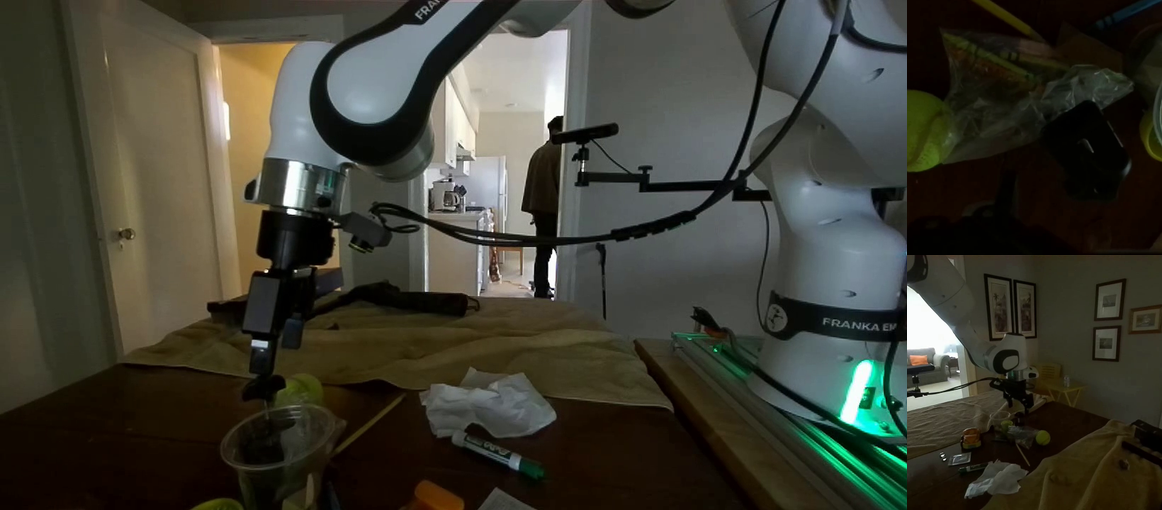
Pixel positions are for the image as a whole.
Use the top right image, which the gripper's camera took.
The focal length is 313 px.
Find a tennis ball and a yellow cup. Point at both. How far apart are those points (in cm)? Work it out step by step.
Tennis ball: at (910, 130), depth ≈ 22.2 cm
Yellow cup: at (1149, 145), depth ≈ 28.3 cm
Gap in the image plane ≈ 19.0 cm
Depth gap = 28.3 − 22.2 = 6.1 cm
Straight-line distance = √(gap in the image plane² + depth gap²) = √(19.0² + 6.1²) = 20.0 cm
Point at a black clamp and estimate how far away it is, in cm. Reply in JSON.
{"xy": [1087, 150], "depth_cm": 20.4}
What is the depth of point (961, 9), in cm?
24.0
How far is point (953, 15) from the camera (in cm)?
24.1
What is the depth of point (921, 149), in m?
0.227
